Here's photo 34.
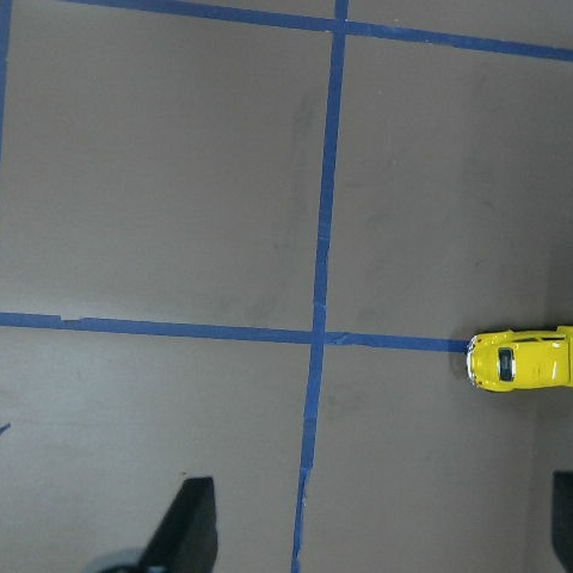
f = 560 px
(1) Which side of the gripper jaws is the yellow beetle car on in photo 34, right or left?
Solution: right
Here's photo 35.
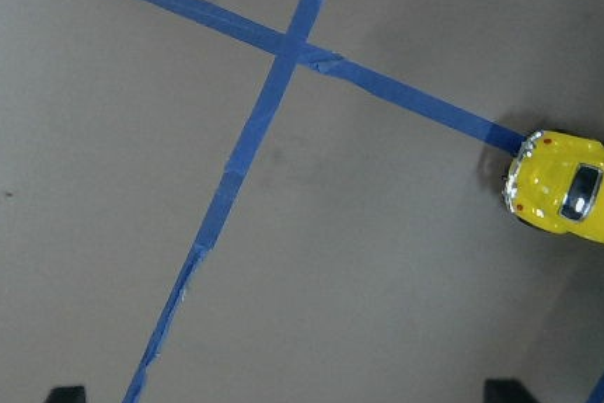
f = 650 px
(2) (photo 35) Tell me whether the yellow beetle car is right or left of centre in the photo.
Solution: right
